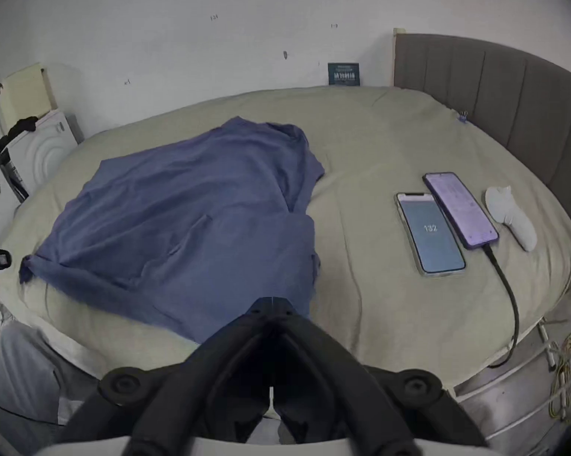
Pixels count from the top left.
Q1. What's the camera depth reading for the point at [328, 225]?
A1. Around 27 cm

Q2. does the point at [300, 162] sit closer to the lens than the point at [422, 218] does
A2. No

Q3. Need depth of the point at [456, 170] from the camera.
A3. Around 31 cm

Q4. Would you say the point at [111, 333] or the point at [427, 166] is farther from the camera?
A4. The point at [427, 166]

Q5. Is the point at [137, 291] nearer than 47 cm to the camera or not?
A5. Yes

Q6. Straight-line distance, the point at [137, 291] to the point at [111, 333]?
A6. Around 8 cm

